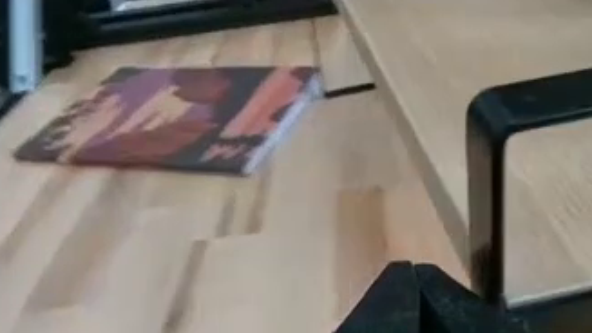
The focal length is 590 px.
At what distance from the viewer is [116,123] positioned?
1.698 ft

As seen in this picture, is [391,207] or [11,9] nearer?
[391,207]

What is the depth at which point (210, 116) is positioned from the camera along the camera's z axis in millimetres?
493

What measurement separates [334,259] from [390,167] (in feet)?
0.311

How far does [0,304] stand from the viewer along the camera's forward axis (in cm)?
35.0

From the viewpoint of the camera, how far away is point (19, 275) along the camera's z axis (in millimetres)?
370

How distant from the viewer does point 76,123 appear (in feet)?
1.747

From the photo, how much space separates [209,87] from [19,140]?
16.9 centimetres

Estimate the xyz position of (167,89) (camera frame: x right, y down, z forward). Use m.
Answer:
(-0.115, -0.070, 0.555)

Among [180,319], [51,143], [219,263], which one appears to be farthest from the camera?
[51,143]

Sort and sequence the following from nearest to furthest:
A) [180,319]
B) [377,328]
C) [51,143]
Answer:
[377,328] < [180,319] < [51,143]

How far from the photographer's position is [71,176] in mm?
463

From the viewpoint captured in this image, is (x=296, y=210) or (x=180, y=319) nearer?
(x=180, y=319)

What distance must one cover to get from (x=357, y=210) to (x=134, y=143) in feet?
0.683

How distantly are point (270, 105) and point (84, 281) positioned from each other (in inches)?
8.04

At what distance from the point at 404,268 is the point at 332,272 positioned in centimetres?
22.3

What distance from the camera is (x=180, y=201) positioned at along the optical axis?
1.332 ft

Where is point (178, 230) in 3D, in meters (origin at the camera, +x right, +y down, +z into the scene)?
(-0.073, 0.041, 0.378)

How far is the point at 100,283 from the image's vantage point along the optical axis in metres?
0.350

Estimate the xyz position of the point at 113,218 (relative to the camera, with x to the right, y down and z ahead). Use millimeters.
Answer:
(-120, 35, 404)

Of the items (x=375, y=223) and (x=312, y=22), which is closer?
(x=375, y=223)

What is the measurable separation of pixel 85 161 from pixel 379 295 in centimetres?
42.5

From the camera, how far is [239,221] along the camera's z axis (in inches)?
14.76
